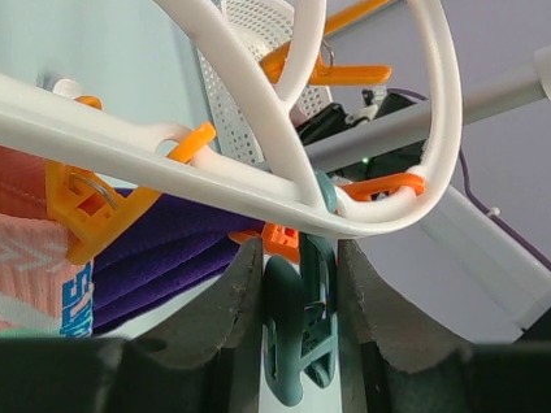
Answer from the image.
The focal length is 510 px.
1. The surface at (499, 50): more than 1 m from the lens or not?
No
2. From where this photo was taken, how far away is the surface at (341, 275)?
0.120 m
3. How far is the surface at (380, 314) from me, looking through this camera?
0.085 m
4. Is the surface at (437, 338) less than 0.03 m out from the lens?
No
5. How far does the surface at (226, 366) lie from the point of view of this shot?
0.072 m
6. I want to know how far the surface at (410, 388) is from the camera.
0.048 m
